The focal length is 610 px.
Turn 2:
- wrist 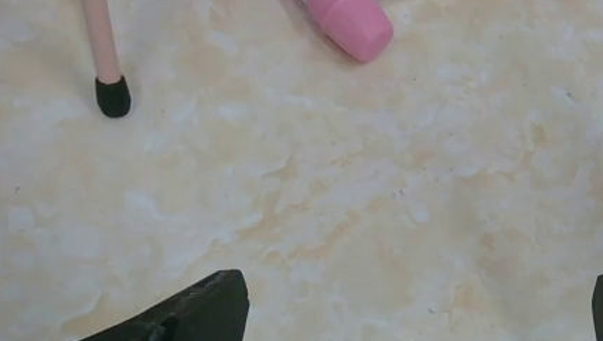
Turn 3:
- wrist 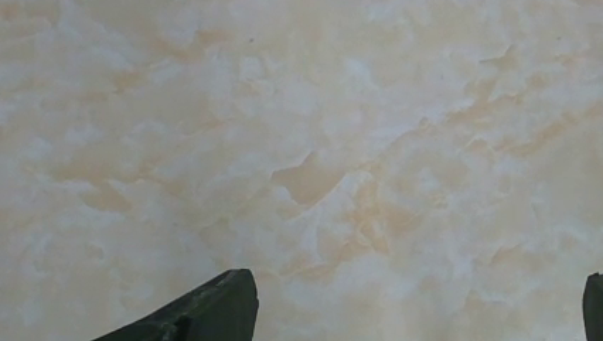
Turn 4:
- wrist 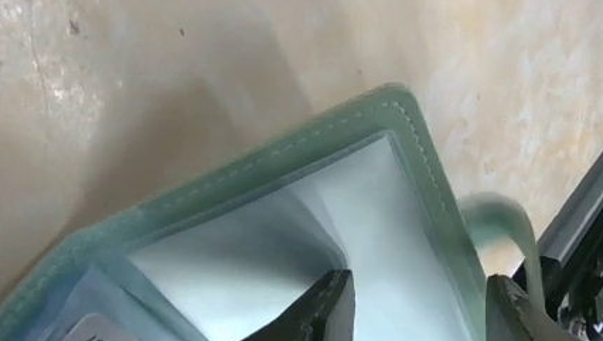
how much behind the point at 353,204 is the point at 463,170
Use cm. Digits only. 9.9
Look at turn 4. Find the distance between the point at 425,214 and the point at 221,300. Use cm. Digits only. 5.3
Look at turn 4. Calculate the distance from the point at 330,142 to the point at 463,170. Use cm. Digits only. 12.1
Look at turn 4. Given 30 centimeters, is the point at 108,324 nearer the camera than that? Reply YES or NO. YES
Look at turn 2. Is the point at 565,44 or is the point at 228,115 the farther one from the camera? point at 565,44
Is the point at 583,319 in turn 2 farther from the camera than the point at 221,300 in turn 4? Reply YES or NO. YES
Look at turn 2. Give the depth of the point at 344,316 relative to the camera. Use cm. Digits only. 39.6
